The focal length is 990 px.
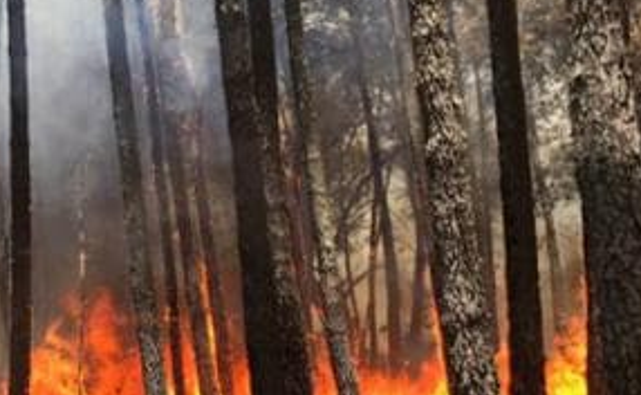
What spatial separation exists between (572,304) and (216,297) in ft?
62.9

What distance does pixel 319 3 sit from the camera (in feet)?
91.8

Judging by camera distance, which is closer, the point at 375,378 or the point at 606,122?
the point at 606,122

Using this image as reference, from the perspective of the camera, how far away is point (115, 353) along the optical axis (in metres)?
25.1

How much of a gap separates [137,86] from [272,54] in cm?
1172

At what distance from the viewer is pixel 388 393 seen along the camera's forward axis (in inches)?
835

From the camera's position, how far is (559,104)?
3154 cm

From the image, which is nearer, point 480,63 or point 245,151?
point 245,151

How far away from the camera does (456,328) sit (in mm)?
7808

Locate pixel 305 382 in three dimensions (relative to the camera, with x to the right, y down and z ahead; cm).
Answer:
(-18, 227, 1216)

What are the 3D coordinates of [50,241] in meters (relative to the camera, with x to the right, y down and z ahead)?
(-9.06, 1.46, 32.62)

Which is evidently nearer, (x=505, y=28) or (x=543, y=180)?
(x=505, y=28)

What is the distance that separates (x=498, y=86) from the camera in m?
12.7

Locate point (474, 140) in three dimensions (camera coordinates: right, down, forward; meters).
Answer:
(5.47, -2.04, 36.76)

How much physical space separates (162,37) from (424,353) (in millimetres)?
13484

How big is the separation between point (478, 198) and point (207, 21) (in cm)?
935

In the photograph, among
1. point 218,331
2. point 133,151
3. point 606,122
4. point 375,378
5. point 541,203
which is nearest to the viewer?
point 606,122

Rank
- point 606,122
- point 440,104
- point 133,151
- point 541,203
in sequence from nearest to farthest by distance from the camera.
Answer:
point 606,122 < point 440,104 < point 133,151 < point 541,203

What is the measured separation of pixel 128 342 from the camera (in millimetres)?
26322

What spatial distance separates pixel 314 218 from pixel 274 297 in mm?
2939

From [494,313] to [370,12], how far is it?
9.40m

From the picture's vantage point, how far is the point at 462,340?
305 inches

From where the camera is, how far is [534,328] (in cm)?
1251
